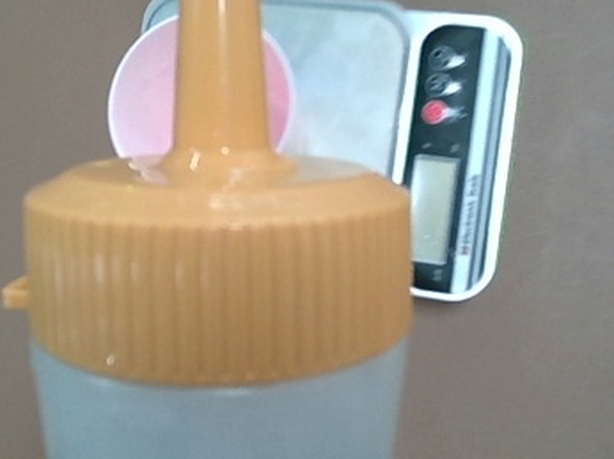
1. How far from the camera would you say the cup at [149, 107] is?
It's about 10.7 in away.
2. Find the distance between the bottle at [215, 412] and the camera.
2.9 in.
3. Distance of pixel [419, 374] from the lens?
Approximately 14.3 in.
4. whats closer to the camera pixel [559, 268] or pixel [78, 225]
Pixel [78, 225] is nearer.
5. Between pixel [78, 225] and the bottle at [215, 412], how far is it?
I get 1.0 in.
6. Which of pixel [45, 335] and pixel [391, 289] is at the greater distance from the camera?
Pixel [391, 289] sits farther back.
7. Report the depth value at pixel [105, 80].
Somewhere near 16.1 in.
8. Can you tell how far pixel [430, 236] is from the camera?
13.8 in from the camera.
